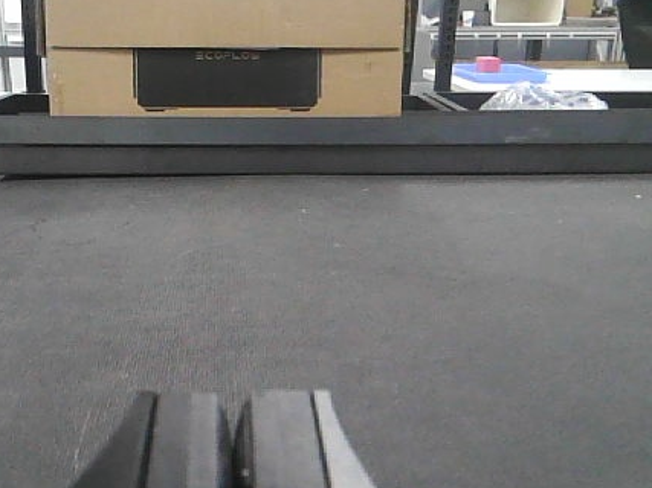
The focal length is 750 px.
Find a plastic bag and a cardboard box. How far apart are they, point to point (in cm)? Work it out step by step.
Plastic bag: at (522, 96), depth ≈ 171.1 cm
Cardboard box: at (156, 28), depth ≈ 94.1 cm
Difference in the image plane ≈ 76.6 cm
Depth difference = 171.1 - 94.1 = 77.0 cm
Total distance = sqrt(difference in the image plane^2 + depth difference^2) = sqrt(76.6^2 + 77.0^2) = 108.6 cm
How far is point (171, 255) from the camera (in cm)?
69.9
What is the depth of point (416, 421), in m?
0.432
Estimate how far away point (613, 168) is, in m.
0.976
